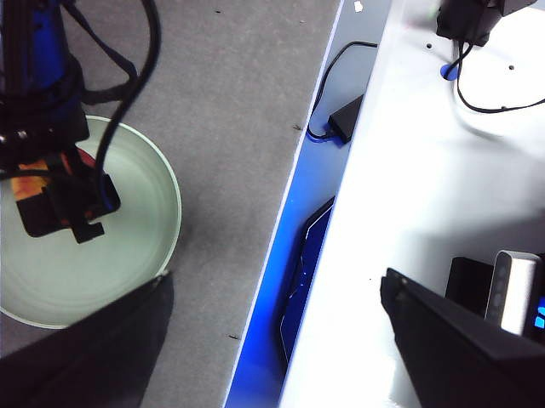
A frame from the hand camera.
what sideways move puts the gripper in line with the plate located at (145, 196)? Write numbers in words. Thirteen centimetres to the left
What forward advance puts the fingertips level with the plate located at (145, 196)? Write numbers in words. Twenty-five centimetres
